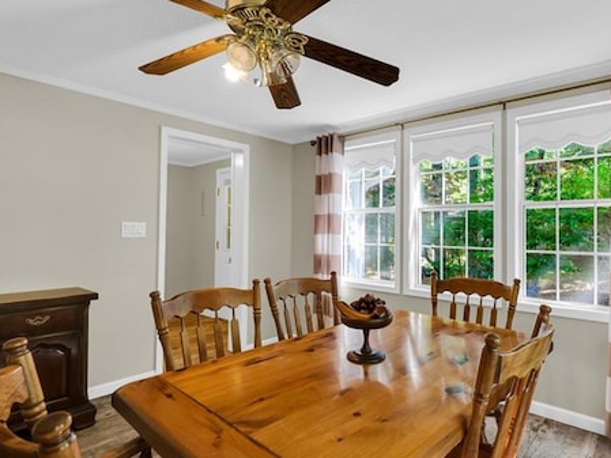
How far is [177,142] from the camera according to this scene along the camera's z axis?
12.3 feet

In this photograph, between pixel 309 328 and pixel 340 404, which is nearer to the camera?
pixel 340 404

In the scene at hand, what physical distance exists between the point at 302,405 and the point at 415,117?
113 inches

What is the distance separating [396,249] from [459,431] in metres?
2.55

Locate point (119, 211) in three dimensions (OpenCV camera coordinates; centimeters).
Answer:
(-149, -14, 322)

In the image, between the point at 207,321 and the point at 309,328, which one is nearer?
the point at 309,328

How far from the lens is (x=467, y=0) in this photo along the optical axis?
1.70 m

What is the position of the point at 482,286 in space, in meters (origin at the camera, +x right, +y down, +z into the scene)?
(1.04, 0.34, 2.12)

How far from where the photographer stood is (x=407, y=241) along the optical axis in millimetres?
3392

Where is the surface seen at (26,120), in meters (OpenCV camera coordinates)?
(-1.92, -0.76, 2.83)

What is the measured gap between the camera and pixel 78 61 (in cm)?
260

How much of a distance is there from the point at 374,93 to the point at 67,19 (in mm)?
1977

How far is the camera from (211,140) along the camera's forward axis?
3770 mm

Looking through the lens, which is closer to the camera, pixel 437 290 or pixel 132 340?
pixel 437 290

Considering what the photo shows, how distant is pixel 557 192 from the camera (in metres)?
2.57

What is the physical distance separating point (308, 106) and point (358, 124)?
715mm

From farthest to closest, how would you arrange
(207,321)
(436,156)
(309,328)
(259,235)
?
(207,321) > (259,235) > (436,156) > (309,328)

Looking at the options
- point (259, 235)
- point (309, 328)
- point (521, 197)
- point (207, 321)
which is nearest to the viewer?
point (309, 328)

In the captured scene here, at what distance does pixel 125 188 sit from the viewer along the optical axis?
326 centimetres

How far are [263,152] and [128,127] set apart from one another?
1.38 metres

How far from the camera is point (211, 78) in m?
2.76

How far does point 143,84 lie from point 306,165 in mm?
1891

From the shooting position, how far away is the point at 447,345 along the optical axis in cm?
161
